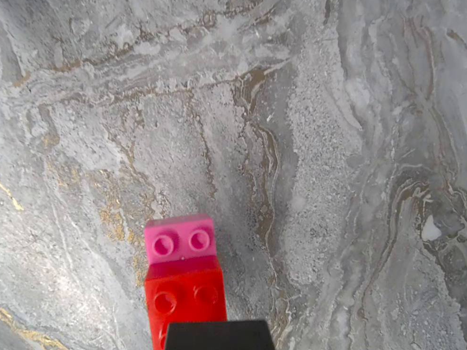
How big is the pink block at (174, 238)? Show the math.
Physical size ≈ 3.1 cm
Edge pixels: (145, 243), (213, 233)
Apparent size = √((213 − 145)² + (243 − 233)²) = 69 px
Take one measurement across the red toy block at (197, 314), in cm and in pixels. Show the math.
Physical size ≈ 3.2 cm
Edge pixels: (149, 322), (225, 311)
Apparent size = √((225 − 149)² + (322 − 311)²) = 77 px
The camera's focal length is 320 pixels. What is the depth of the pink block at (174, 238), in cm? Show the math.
Distance = focal length × physical size ÷ apparent size = 320 × 3.1 ÷ 69 = 14.4 cm
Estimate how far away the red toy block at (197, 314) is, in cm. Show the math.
Distance = focal length × physical size ÷ apparent size = 320 × 3.2 ÷ 77 = 13.3 cm
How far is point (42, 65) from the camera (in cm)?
20.8
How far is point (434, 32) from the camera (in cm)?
26.1
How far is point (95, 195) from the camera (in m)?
0.227
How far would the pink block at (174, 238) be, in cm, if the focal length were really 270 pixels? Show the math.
Distance = focal length × physical size ÷ apparent size = 270 × 3.1 ÷ 69 = 12.1 cm
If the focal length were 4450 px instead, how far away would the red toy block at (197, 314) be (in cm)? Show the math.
Distance = focal length × physical size ÷ apparent size = 4450 × 3.2 ÷ 77 = 184.9 cm
